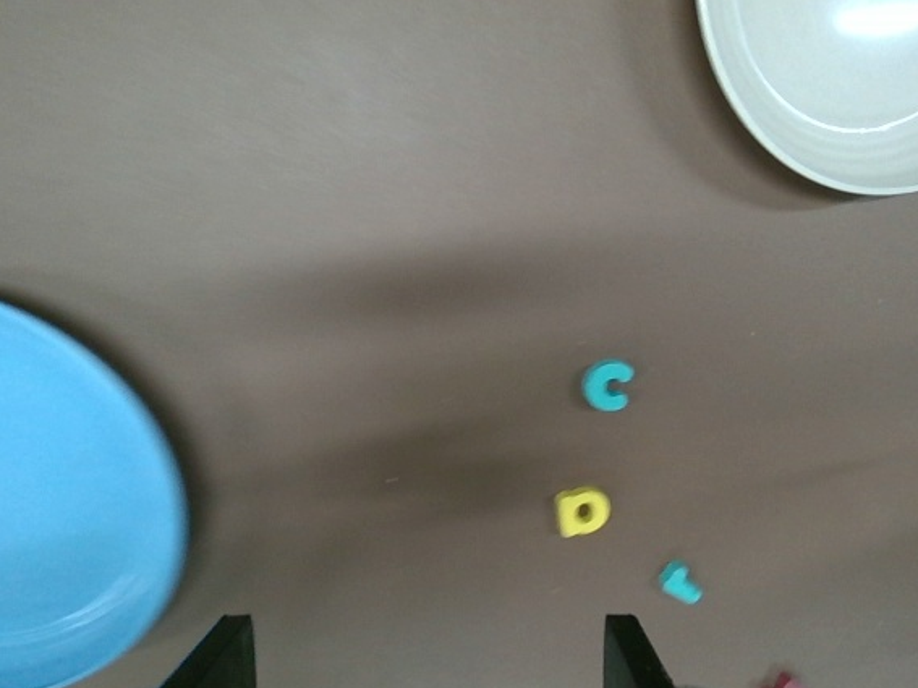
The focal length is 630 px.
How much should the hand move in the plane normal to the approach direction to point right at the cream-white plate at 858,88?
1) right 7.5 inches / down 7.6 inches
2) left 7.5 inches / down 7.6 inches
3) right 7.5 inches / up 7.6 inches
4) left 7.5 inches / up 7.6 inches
3)
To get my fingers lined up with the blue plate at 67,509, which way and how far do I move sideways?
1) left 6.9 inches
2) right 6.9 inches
1)
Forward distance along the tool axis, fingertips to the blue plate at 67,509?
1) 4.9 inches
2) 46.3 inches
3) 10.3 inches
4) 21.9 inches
1)
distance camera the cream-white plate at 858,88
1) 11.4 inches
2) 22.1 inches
1)
